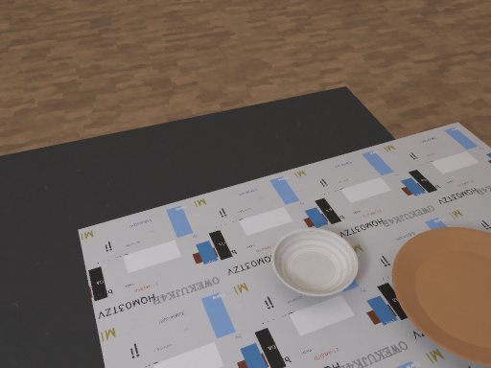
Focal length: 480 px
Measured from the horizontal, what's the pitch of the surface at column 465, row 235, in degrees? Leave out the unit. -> 27
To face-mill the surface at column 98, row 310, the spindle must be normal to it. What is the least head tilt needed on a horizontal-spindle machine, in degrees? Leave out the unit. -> 89
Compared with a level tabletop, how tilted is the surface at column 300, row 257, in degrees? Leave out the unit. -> 2
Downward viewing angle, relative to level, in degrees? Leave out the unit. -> 43
